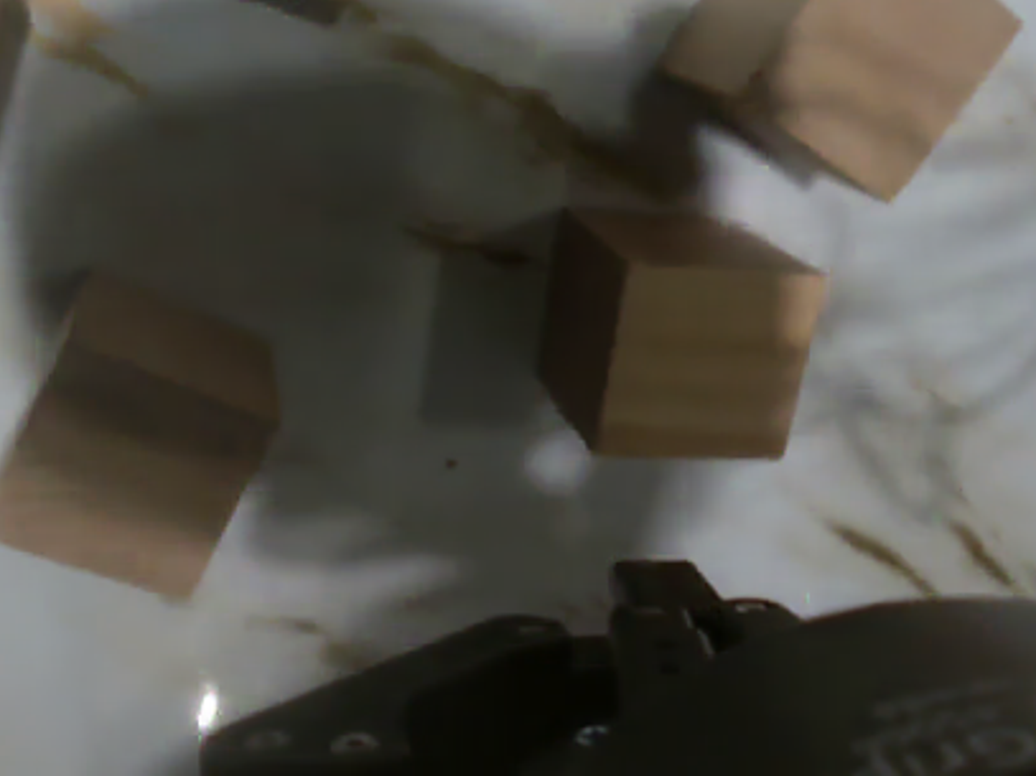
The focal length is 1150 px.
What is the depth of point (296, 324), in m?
0.354
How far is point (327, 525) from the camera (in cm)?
38.2
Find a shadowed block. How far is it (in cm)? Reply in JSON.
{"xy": [683, 309], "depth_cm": 31.7}
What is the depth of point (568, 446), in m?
0.392
